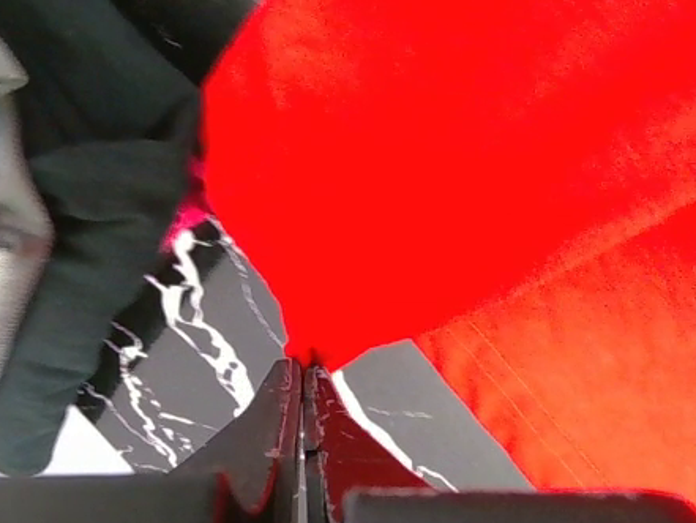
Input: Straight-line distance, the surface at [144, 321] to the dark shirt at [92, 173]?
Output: Taking depth into account, the surface at [144, 321] and the dark shirt at [92, 173] are 115 millimetres apart.
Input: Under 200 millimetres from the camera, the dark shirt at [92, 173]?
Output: Yep
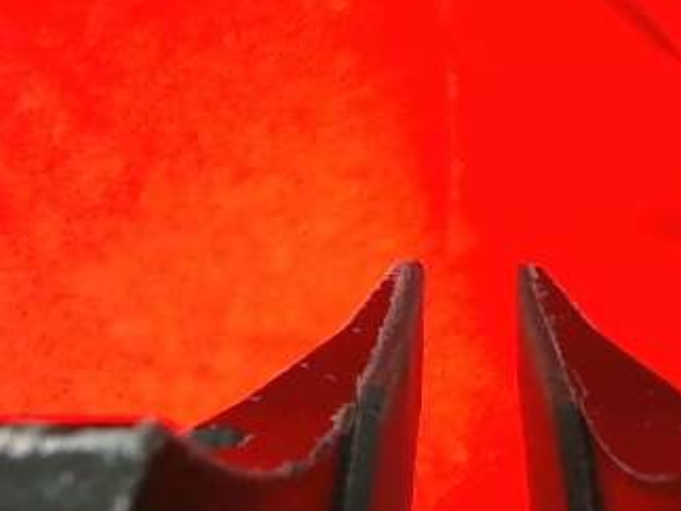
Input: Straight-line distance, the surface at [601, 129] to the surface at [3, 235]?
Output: Taking depth into account, the surface at [601, 129] and the surface at [3, 235] are 137 millimetres apart.
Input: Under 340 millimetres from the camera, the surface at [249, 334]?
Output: Yep
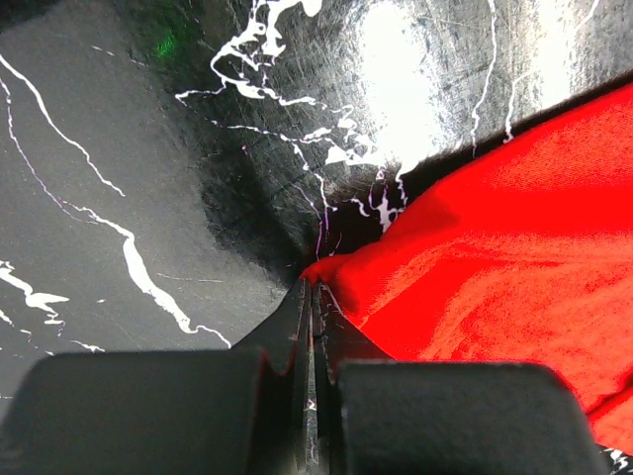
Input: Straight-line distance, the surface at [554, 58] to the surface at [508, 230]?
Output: Taking depth into account, the surface at [554, 58] and the surface at [508, 230] are 55 millimetres apart.
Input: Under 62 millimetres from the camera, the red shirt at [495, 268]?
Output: Nope
